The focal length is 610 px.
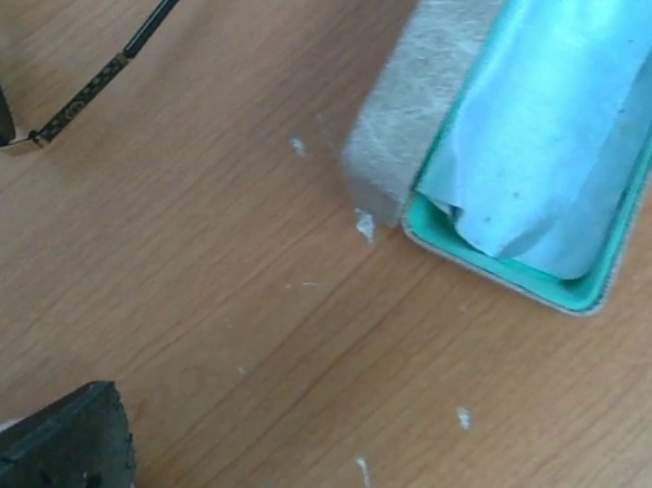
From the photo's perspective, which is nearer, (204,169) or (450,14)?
(450,14)

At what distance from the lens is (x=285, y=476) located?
202 millimetres

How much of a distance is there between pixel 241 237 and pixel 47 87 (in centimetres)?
10.9

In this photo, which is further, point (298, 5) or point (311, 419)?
point (298, 5)

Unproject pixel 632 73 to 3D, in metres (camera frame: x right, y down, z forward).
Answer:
(0.103, -0.057, 0.190)

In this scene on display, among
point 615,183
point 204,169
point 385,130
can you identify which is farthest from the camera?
point 204,169

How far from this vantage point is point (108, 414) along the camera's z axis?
0.095 meters

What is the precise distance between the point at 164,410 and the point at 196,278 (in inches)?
1.78

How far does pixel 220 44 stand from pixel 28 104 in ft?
0.275

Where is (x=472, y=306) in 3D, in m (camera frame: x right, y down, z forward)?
(0.048, 0.020, 0.196)

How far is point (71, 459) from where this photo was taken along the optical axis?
0.086 metres

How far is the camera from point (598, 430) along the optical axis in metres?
0.180

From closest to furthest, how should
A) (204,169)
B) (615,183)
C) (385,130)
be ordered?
1. (385,130)
2. (615,183)
3. (204,169)

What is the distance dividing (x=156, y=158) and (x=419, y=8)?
0.450ft

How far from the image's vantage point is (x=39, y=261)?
238mm

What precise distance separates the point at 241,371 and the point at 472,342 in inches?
3.06

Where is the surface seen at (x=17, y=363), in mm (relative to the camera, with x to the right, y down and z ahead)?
(-111, 43, 233)

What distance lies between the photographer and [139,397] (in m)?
0.219

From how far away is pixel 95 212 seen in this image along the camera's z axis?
23.6cm

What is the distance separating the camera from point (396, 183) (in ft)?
0.416

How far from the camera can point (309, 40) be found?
0.745ft

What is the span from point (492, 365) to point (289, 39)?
0.460 ft

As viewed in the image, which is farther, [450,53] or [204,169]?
[204,169]
